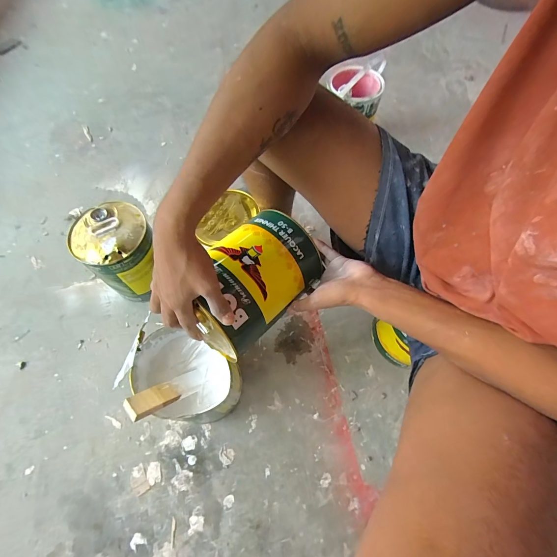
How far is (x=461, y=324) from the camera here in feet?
1.12

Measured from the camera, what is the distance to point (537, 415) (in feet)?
0.96

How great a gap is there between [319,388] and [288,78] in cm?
60.7

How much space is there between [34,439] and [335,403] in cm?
66.7

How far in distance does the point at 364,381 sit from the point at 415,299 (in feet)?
1.25

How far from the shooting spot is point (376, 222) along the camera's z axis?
43.7 cm

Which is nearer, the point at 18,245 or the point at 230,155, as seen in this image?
the point at 230,155

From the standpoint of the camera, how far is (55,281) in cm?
82.1

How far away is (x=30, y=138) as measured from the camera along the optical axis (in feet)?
3.53

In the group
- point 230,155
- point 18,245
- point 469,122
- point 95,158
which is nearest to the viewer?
point 469,122

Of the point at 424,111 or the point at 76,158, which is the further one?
the point at 424,111

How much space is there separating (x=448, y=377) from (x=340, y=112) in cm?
35.4

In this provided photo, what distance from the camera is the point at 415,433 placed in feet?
0.97

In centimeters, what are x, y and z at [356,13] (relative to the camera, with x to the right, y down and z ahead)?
(6.8, -22.9, 25.6)

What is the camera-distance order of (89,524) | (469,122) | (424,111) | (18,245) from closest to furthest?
(469,122), (89,524), (18,245), (424,111)

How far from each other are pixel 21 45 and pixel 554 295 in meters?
2.28

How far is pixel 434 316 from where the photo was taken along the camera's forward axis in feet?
1.18

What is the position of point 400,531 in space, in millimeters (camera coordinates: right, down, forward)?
(91, 189, 221)

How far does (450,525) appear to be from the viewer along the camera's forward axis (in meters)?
0.22

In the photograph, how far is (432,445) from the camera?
0.902 ft

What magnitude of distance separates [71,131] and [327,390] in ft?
4.18

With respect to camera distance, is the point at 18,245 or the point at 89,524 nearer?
the point at 89,524

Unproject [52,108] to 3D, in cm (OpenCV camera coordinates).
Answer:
(-90.4, -68.2, 118.8)
